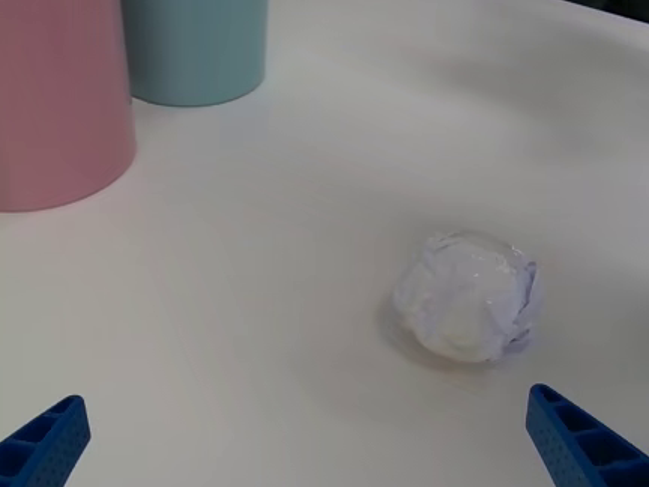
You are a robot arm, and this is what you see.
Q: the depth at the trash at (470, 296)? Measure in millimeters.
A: 307
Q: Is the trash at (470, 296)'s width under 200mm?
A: Yes.
